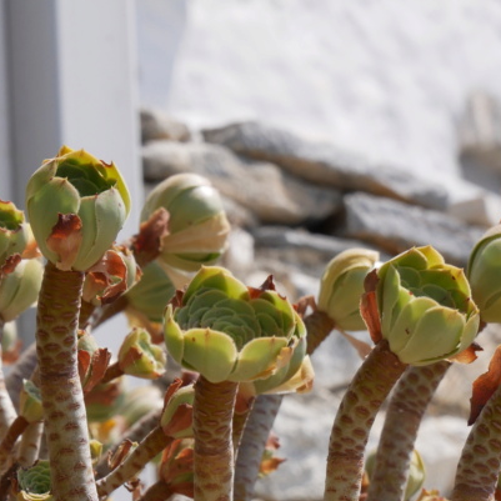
viewer distance to the succulent rosette located at [233, 329]:
90.7 centimetres
width of the succulent rosette located at [233, 329]:
6.9 centimetres
